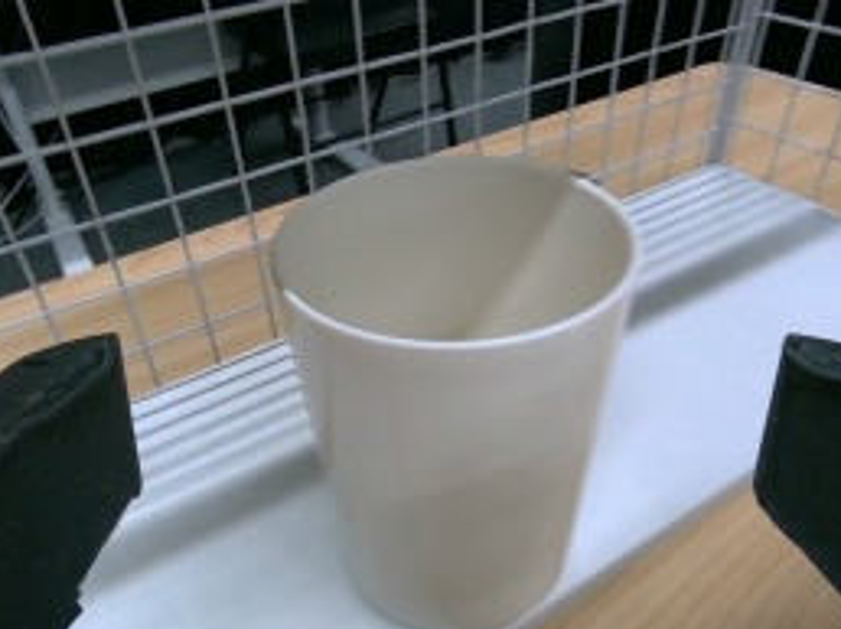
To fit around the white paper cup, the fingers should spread 63mm.
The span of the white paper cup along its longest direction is 115mm.
